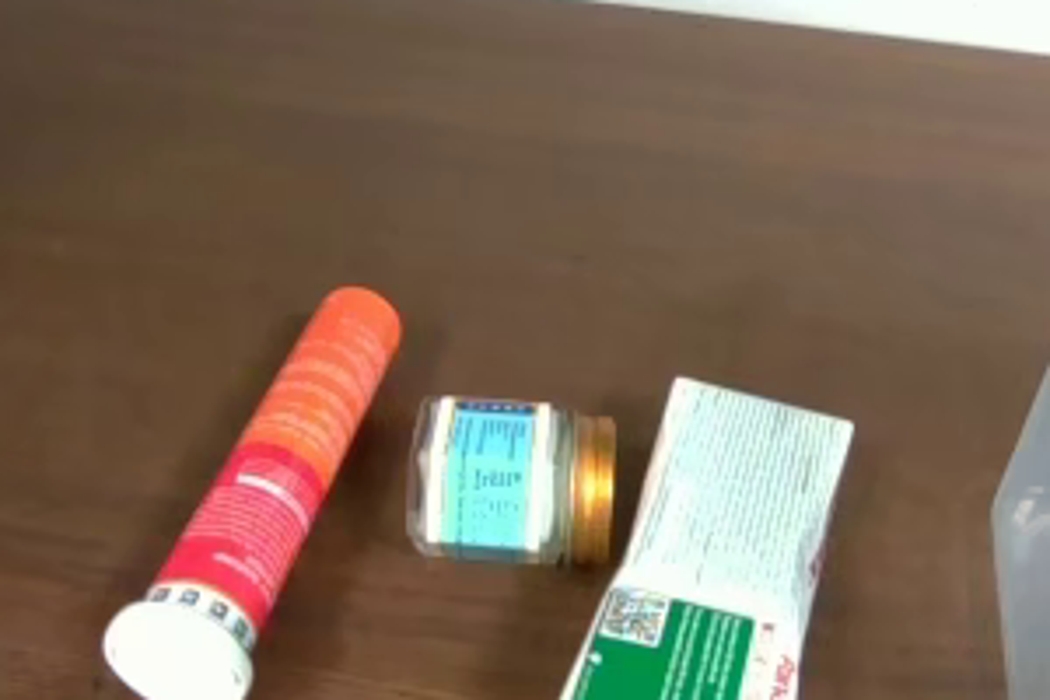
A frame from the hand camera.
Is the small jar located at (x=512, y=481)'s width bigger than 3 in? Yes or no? No
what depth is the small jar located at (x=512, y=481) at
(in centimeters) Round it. 28 cm
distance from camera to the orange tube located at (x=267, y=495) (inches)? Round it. 11 in
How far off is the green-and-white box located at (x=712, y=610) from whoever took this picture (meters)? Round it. 0.26 m
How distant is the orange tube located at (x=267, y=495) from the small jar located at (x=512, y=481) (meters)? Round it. 0.06 m
